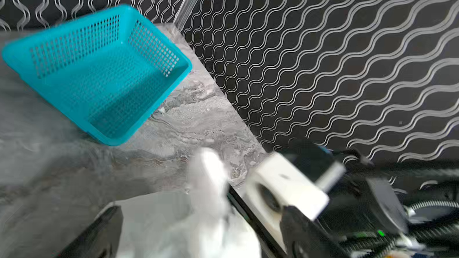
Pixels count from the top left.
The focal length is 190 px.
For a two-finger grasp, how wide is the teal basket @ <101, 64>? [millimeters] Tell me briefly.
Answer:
For the teal basket @ <101, 64>, the width is 258 mm.
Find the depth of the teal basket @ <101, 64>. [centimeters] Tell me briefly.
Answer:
The range from the camera to the teal basket @ <101, 64> is 53.4 cm.
